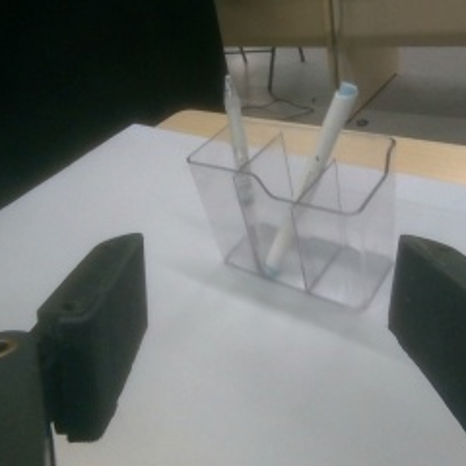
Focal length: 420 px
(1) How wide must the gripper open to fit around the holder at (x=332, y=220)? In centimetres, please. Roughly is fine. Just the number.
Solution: 13
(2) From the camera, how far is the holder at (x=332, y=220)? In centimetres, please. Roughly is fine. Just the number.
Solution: 25
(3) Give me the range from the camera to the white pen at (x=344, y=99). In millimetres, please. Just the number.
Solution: 258
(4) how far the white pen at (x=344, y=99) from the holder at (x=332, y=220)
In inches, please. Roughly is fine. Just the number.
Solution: 3
